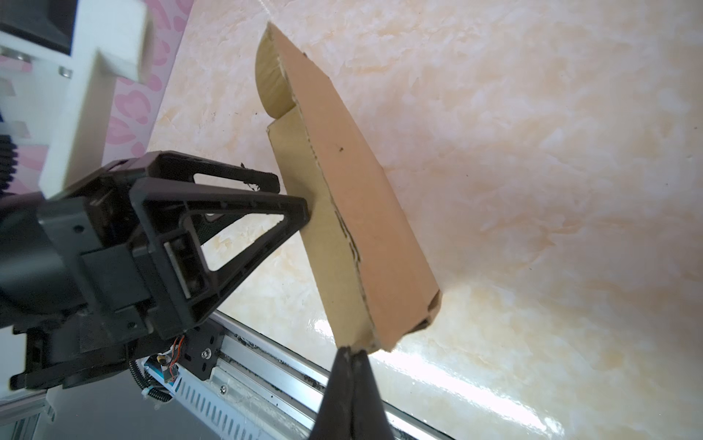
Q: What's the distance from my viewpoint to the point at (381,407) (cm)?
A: Roughly 6.6 cm.
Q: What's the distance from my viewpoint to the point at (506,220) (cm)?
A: Roughly 24.4 cm.
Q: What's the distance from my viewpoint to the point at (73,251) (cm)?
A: Roughly 9.3 cm.
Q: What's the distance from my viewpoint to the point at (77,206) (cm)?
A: Roughly 9.1 cm.
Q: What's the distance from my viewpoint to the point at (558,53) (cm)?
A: Roughly 25.0 cm.
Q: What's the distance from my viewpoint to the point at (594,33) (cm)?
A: Roughly 24.1 cm.
